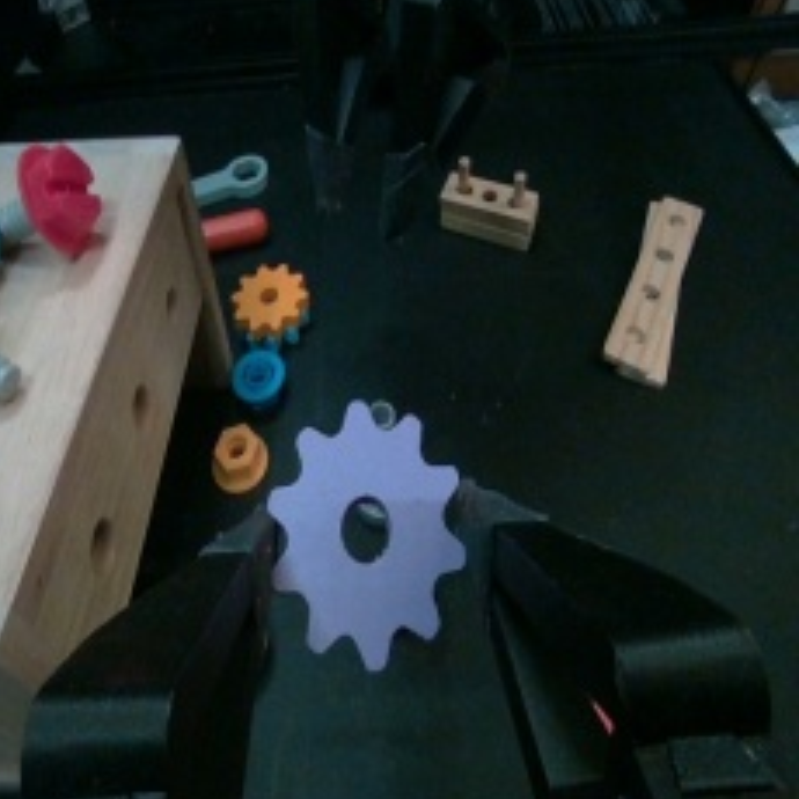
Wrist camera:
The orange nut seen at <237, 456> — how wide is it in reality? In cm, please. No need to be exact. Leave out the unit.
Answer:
3
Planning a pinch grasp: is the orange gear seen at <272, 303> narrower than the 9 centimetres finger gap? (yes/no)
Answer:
yes
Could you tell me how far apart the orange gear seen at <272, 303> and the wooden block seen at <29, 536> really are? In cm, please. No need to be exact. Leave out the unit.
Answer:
24
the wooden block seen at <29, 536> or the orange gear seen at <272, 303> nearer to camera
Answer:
wooden block
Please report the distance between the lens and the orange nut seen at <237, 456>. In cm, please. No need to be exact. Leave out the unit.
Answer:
33
